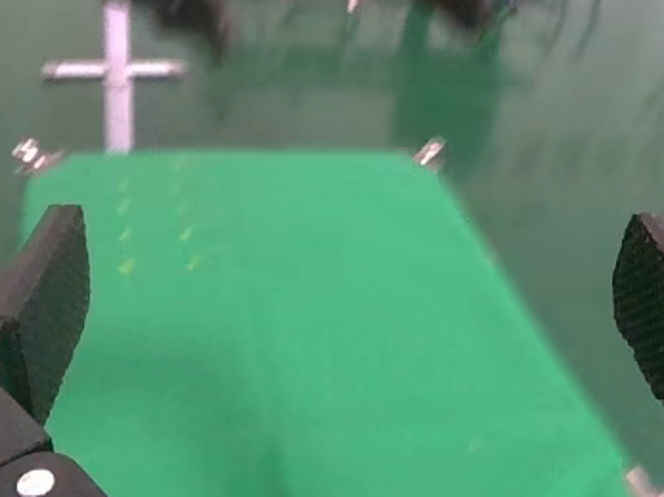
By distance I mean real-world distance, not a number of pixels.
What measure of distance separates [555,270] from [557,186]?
394 mm

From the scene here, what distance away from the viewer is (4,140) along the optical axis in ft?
7.383

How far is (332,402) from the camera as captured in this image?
86.3cm

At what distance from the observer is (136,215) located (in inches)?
44.41

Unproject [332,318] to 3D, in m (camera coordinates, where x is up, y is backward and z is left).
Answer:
(-0.078, -0.965, 0.001)

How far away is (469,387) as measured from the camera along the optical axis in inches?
34.65

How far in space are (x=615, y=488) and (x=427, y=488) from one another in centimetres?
17.0

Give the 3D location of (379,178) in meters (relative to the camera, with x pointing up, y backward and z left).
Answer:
(0.102, -1.198, -0.067)

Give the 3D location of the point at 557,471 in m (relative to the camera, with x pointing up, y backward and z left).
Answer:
(-0.205, -0.797, -0.208)

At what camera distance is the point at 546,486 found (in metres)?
0.784

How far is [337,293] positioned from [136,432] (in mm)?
290

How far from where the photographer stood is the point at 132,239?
1.085m

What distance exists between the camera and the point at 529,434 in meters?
0.832

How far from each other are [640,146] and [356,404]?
6.479 feet

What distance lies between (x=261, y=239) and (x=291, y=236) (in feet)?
0.132

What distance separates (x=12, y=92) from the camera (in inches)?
97.76

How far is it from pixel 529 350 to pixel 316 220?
1.108 ft

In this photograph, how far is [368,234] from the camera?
3.578 ft
